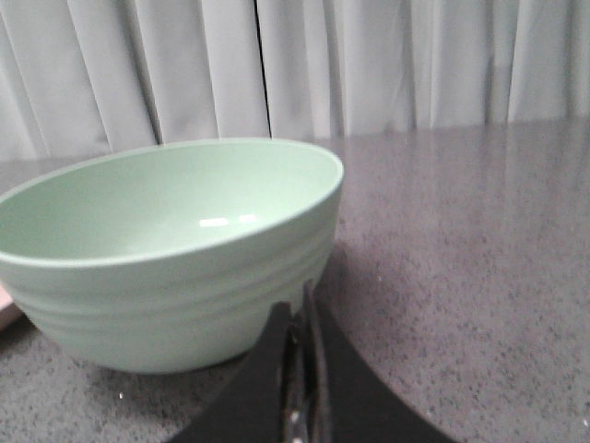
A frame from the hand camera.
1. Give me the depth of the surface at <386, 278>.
Depth: 328 millimeters.
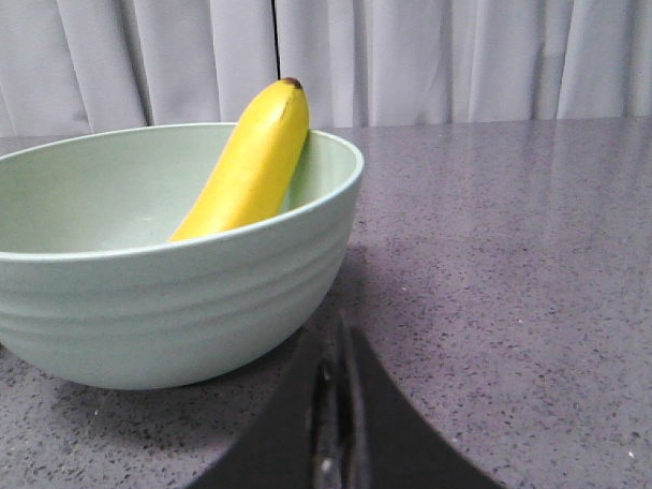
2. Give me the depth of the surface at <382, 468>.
Depth: 67 millimeters.
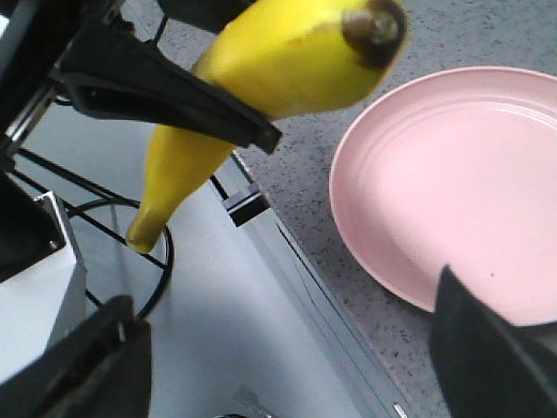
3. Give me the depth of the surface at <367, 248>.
Depth: 342 millimeters.
